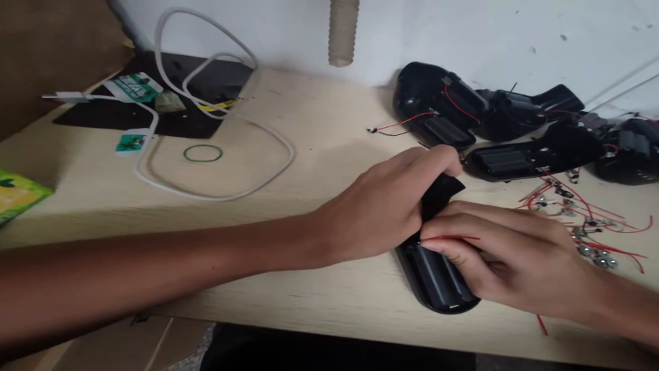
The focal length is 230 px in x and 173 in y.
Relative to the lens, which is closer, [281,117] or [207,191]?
[207,191]

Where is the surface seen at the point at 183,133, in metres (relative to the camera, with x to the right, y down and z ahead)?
(-0.152, -0.072, 0.259)

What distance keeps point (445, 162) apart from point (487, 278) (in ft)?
0.32

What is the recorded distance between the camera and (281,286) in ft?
0.52

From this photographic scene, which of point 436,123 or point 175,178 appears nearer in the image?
point 175,178

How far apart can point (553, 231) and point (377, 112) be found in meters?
0.27

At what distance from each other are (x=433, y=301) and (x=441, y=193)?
103 mm

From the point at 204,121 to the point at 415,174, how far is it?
0.25 metres

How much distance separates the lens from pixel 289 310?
0.490ft

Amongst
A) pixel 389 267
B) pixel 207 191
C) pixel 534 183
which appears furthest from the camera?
pixel 534 183

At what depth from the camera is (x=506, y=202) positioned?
0.757 feet

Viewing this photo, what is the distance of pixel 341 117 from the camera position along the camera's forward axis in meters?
0.30

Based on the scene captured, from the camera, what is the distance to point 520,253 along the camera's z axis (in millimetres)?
103

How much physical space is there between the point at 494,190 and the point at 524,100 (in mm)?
189

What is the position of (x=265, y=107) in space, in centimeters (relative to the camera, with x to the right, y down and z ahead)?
(-7.8, -12.5, 29.7)

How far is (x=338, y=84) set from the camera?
35.0 centimetres

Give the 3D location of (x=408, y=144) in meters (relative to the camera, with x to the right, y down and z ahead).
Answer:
(0.096, -0.066, 0.278)

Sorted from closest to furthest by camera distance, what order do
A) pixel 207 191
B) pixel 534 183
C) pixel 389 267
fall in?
pixel 389 267
pixel 207 191
pixel 534 183

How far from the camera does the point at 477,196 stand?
0.23 meters

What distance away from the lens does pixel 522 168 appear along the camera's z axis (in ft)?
0.77

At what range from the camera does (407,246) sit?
6.35 inches

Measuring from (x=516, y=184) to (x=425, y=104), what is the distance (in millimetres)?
172
